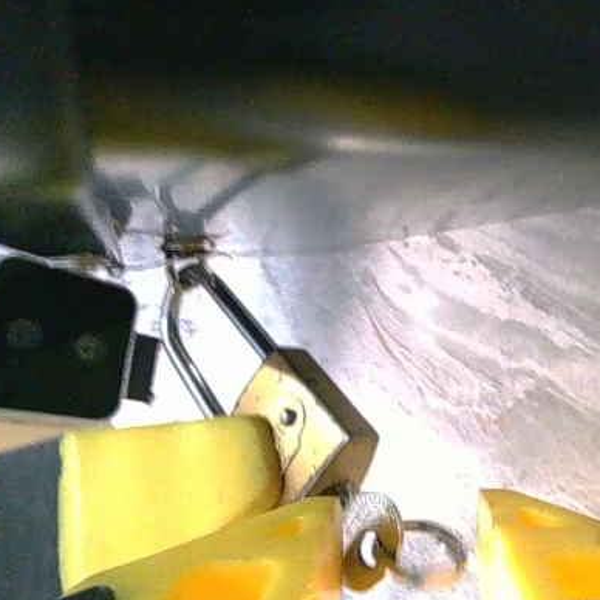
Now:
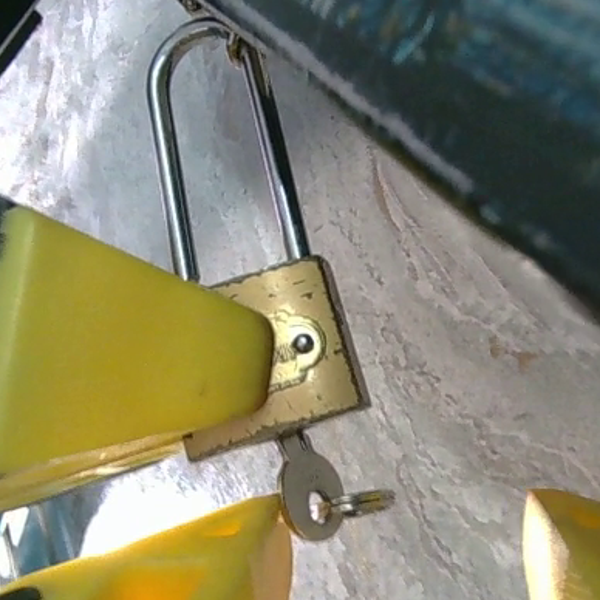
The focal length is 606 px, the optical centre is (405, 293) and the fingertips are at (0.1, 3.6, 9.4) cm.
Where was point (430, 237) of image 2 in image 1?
[417, 356]
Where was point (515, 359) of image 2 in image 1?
[497, 426]
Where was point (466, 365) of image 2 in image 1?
[475, 451]
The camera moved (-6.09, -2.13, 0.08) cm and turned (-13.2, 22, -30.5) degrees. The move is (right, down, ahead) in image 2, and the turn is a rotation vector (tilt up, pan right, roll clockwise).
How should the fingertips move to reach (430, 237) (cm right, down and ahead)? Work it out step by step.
In image 1: (417, 356)
Lens distortion: small
Corrected for the turn = (417, 356) rotated by (13.2, -22, 30.5) degrees = (186, 152)
Shift in x = 186 - 430 = -244 px
Pixels from centre = 186 - 405 = -219 px
Depth = (focal length · move right - pixels from centre · move ahead) / shift = (606 · (-6.09) - (-219) · 0.08) / (-244) = (-3690.54 - (-17.52)) / (-244) = -3673.02 / (-244) = 15.1 cm
Right of the camera = (x - centre x) · depth / focal length = (430 - 405) · 15.1 / 606 = 0.6 cm
Down from the camera = (y - centre y) · depth / focal length = (237 - 293) · 15.1 / 606 = -1.4 cm
Offset = (right, down, depth) - fingertips = (0.6, -1.4, 15.1) - (0.1, 3.6, 9.4) = (0.5, -5.0, 5.7) cm
Between the fingers? no
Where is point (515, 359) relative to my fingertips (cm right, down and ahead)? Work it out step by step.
In image 1: (497, 426)
Lens distortion: small
Corrected for the turn = (497, 426) rotated by (13.2, -22, 30.5) degrees = (227, 257)
Shift in x = 227 - 515 = -288 px
Pixels from centre = 227 - 405 = -178 px
Depth = (focal length · move right - pixels from centre · move ahead) / shift = (606 · (-6.09) - (-178) · 0.08) / (-288) = (-3690.54 - (-14.24)) / (-288) = -3676.3 / (-288) = 12.8 cm
Right of the camera = (x - centre x) · depth / focal length = (515 - 405) · 12.8 / 606 = 2.3 cm
Down from the camera = (y - centre y) · depth / focal length = (359 - 293) · 12.8 / 606 = 1.4 cm
Offset = (right, down, depth) - fingertips = (2.3, 1.4, 12.8) - (0.1, 3.6, 9.4) = (2.2, -2.2, 3.4) cm
Between the fingers? no
